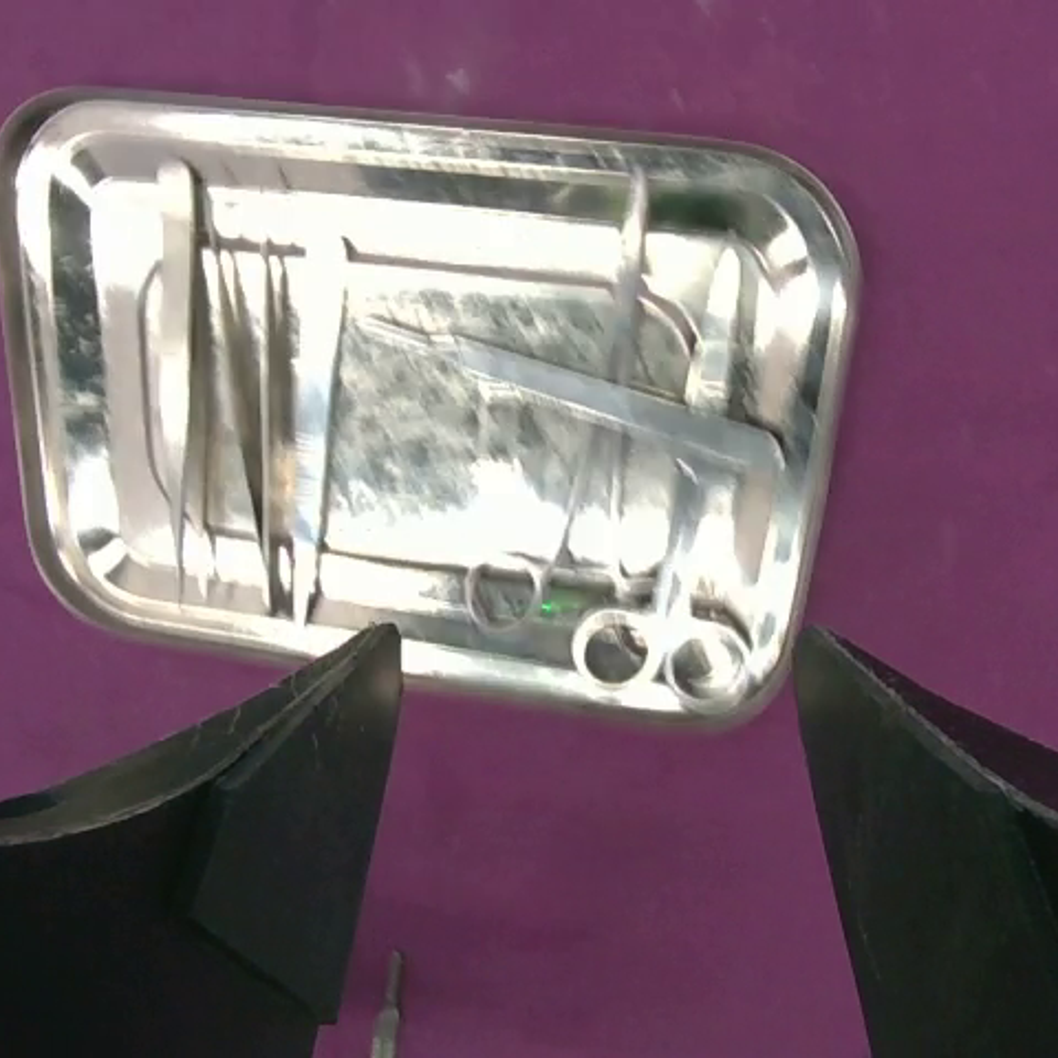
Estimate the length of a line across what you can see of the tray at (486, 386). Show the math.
Physical size ~ 25.5 cm
Opposite edges: (10, 356), (831, 447)
Apparent size = sqrt((831 - 10)**2 + (447 - 356)**2) = 826 px
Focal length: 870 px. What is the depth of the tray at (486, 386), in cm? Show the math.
Distance from the camera = focal length * physical size / apparent size = 870 * 25.5 / 826 = 26.9 cm
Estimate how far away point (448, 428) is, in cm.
25.9
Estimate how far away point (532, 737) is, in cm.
28.7
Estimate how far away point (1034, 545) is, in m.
0.244
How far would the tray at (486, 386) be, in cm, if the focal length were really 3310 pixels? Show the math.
Distance from the camera = focal length * physical size / apparent size = 3310 * 25.5 / 826 = 102.2 cm
